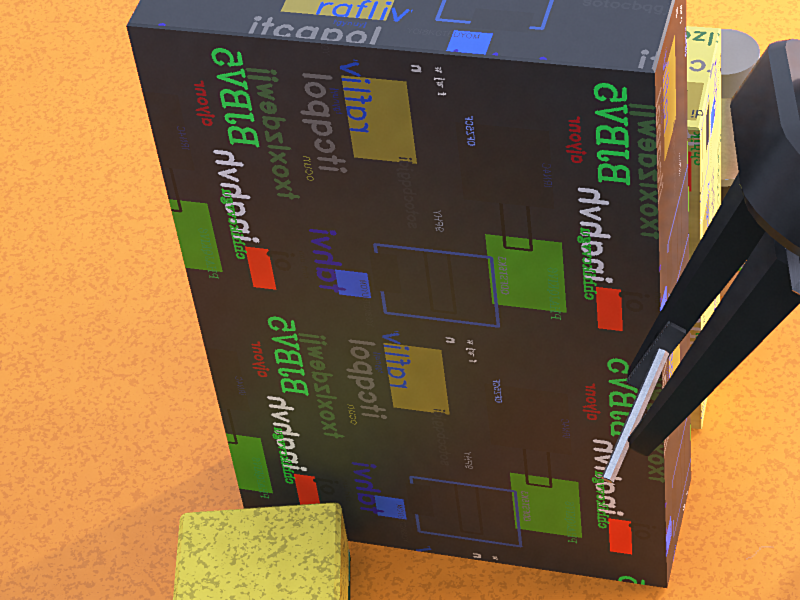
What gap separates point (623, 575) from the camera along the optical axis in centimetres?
87.6

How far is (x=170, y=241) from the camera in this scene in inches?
41.20

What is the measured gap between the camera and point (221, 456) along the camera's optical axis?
0.948m

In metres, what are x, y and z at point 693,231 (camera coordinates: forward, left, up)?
(0.847, -0.114, 0.027)

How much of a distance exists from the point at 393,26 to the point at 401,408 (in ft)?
0.592

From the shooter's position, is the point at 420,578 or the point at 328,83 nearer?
the point at 328,83

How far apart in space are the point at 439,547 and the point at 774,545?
5.35 inches

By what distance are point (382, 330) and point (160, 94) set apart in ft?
0.413

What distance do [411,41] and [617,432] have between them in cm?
18.8

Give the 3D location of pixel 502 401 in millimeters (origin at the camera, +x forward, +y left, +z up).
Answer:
(817, -38, -38)

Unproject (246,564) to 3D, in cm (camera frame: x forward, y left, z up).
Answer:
(86.1, 6.0, -10.4)

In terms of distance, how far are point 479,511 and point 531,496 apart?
0.026 m

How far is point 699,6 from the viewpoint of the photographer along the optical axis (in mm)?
1129

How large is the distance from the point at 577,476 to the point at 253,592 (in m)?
0.134

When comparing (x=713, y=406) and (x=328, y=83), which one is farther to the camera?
(x=713, y=406)

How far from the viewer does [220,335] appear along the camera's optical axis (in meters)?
0.832

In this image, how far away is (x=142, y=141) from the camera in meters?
1.100

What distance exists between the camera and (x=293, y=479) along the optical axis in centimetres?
88.7

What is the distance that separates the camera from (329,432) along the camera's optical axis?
858mm

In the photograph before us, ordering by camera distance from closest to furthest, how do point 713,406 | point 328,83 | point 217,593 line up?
point 328,83 < point 217,593 < point 713,406

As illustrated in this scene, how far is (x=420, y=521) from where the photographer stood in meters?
0.885

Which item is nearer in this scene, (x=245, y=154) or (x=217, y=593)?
(x=245, y=154)

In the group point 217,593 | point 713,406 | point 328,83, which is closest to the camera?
point 328,83
